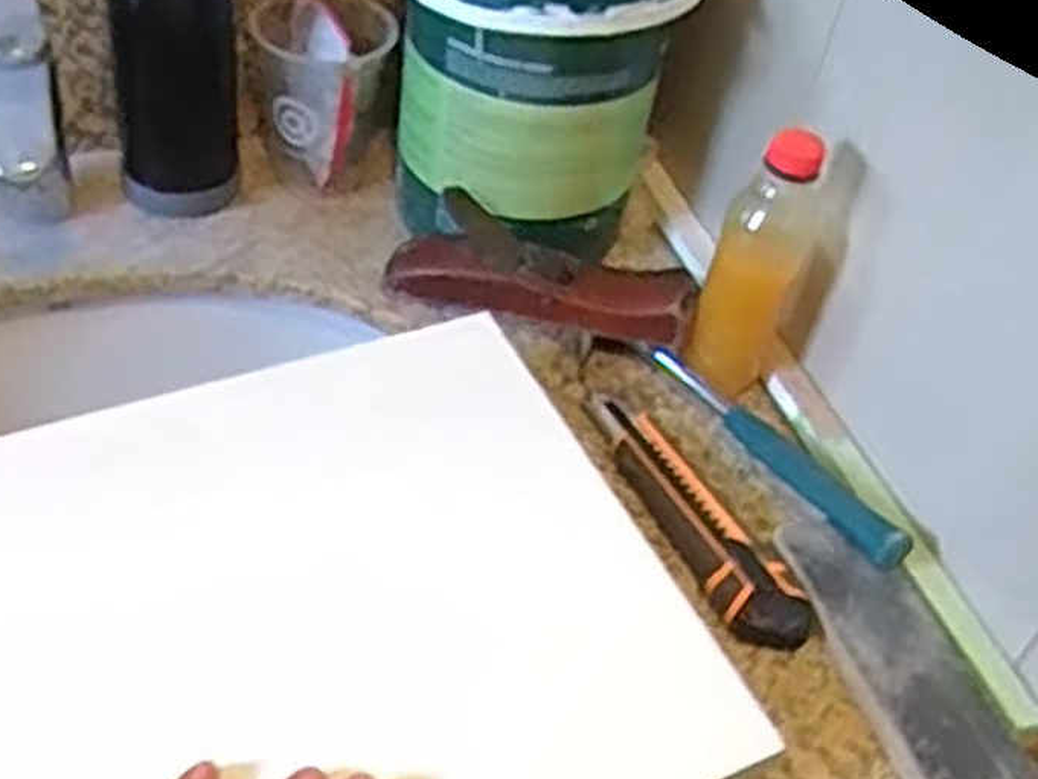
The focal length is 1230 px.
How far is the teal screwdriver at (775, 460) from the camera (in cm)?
72.1
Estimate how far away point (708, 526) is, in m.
0.69
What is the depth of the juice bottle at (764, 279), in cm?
72.8
